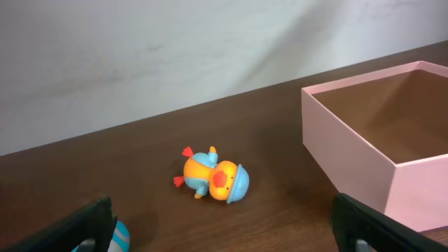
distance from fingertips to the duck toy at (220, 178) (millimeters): 199
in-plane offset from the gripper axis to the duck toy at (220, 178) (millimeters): left by 6; down by 116
